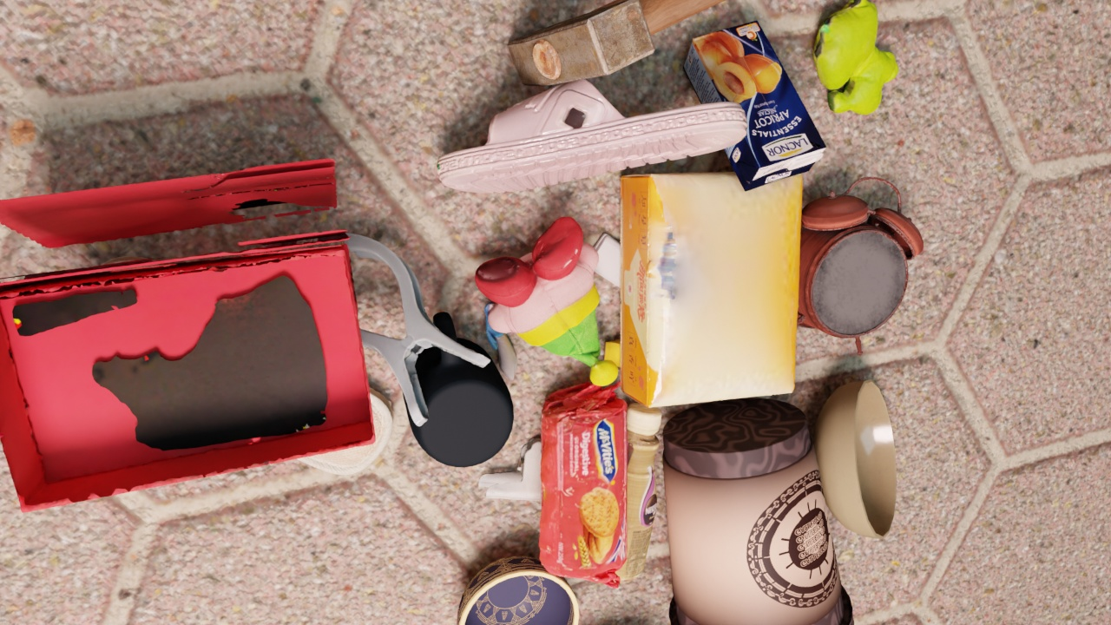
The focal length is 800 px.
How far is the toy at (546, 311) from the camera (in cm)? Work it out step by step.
Opposite edges: (561, 217), (600, 386)
Physical size ≈ 14.6 cm
Size in the image = √((600 - 561)² + (386 - 217)²) = 173 px
Depth = focal length × physical size / size in the image = 800 × 14.6 / 173 = 67.5 cm
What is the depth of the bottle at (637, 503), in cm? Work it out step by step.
Opposite edges: (642, 404), (632, 580)
Physical size ≈ 16.6 cm
Size in the image = √((642 - 632)² + (580 - 404)²) = 176 px
Depth = focal length × physical size / size in the image = 800 × 16.6 / 176 = 75.5 cm
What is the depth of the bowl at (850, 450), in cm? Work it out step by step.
Opposite edges: (849, 382), (870, 537)
Physical size ≈ 15.4 cm
Size in the image = √((870 - 849)² + (537 - 382)²) = 156 px
Depth = focal length × physical size / size in the image = 800 × 15.4 / 156 = 79.0 cm
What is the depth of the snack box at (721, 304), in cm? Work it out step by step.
Opposite edges: (710, 173), (710, 402)
Physical size ≈ 19.7 cm
Size in the image = 402 - 173 = 229 px
Depth = focal length × physical size / size in the image = 800 × 19.7 / 229 = 68.8 cm
